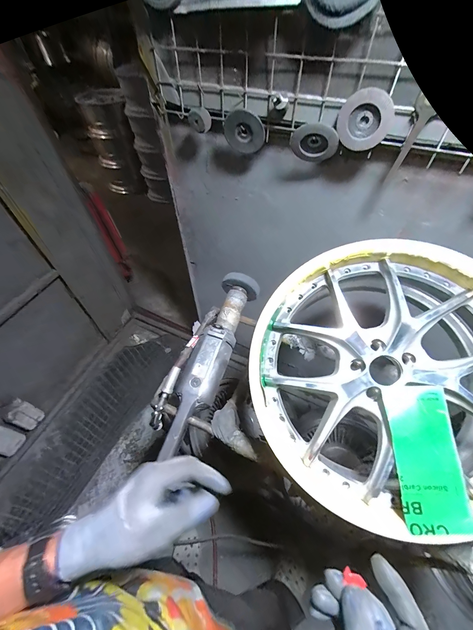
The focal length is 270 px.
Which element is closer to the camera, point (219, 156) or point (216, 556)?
point (219, 156)

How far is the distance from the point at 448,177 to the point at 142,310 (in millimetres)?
1610

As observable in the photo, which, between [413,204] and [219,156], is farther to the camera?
[219,156]

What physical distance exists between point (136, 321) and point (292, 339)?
3.699 ft

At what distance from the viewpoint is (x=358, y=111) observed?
19.29 inches

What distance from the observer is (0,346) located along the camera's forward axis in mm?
1193

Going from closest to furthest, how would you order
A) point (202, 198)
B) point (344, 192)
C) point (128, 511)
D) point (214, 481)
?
point (128, 511) → point (214, 481) → point (344, 192) → point (202, 198)

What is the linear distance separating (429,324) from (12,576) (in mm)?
675

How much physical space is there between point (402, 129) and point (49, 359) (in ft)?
5.225

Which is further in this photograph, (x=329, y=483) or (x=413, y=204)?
(x=413, y=204)

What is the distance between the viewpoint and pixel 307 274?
0.566 metres

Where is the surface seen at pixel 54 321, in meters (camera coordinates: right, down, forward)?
(-0.900, 0.033, 1.323)

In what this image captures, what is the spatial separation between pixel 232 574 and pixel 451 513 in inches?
34.52

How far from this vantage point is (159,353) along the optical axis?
1485mm

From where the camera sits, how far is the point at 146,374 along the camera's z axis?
1.445 meters

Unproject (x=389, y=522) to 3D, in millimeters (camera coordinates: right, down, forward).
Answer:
(249, 339, 436)

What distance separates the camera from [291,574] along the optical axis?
90.4 cm

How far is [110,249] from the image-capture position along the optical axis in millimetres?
1340

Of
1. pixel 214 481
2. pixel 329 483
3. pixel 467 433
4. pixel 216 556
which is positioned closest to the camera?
pixel 214 481

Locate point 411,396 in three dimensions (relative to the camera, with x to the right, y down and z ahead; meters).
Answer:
(0.313, 0.146, 0.476)

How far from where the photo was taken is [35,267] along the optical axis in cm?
109.7

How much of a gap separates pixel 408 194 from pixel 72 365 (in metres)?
1.549

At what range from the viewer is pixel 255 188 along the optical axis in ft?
2.453
